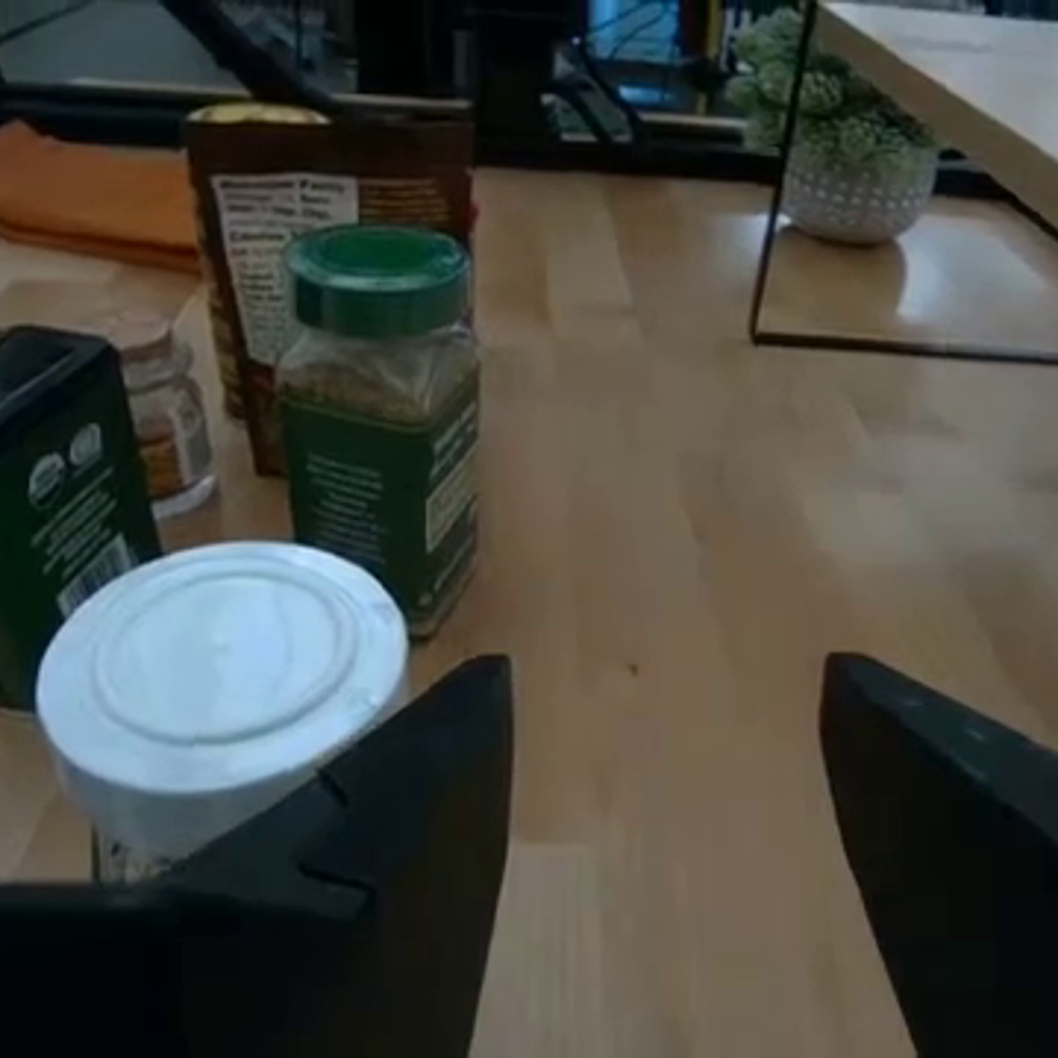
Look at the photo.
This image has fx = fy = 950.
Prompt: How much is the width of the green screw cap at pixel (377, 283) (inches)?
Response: 1.6 inches.

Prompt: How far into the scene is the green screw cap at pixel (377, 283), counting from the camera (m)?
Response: 0.224 meters.

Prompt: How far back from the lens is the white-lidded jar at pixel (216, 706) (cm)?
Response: 11.3 centimeters.

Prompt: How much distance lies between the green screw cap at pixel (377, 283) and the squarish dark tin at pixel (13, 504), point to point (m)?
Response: 0.097 meters.

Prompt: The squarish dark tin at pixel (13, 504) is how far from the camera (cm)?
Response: 21.6 centimeters.

